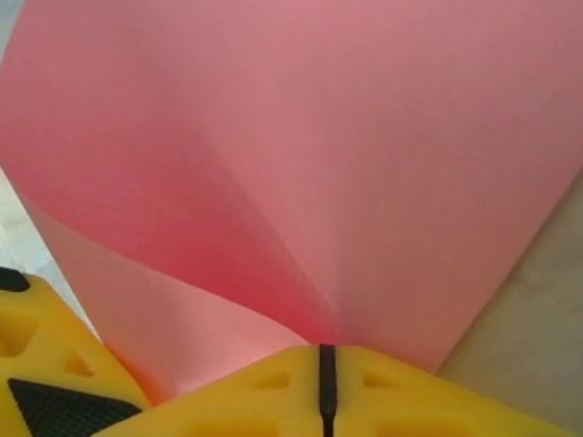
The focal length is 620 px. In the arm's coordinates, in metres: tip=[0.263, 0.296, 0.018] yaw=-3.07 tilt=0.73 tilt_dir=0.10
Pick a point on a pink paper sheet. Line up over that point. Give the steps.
Pink paper sheet: at (349, 8)
Going straight down, the gripper lands at: (360, 350)
Error right in the image: about -0.002 m
Error up in the image: about 0.054 m
Image right, in the arm's axes = (cos(yaw), sin(yaw)) = (cos(-3.07), sin(-3.07)) = (-0.997, -0.072)
Image up, in the arm's axes = (-sin(yaw), cos(yaw)) = (0.072, -0.997)
Move = error right * image right + error up * image up = -0.002 * (-0.997, -0.072) + 0.054 * (0.072, -0.997) = (0.006, -0.054) m
New position = tip + move = (0.263, 0.296) + (0.006, -0.054) = (0.269, 0.242) m
Length of the move = sqrt(0.006^2 + (-0.054)^2) = 0.054 m
Lined up before the move (within 0.02 m)? 0.054 >= 0.02, so no
